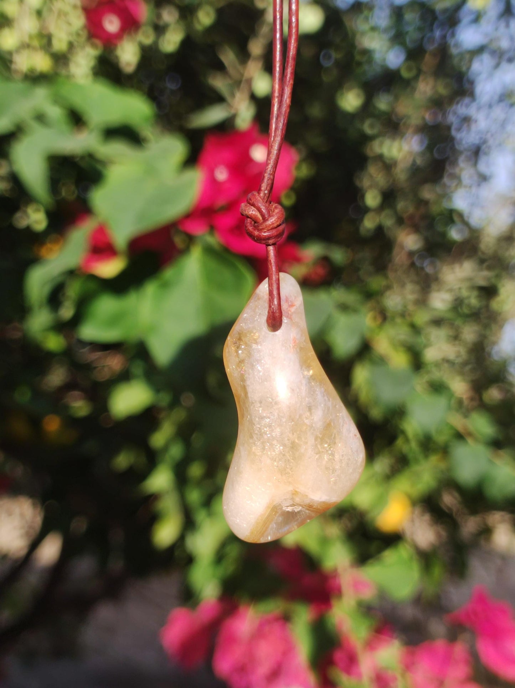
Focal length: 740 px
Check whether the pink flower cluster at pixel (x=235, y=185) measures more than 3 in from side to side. No.
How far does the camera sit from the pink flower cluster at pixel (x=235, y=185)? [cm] It's about 30.0 cm away.
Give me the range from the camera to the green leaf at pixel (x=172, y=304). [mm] It's 278 mm away.
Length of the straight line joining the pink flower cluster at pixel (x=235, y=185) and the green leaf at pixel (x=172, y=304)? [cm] Around 5.9 cm.
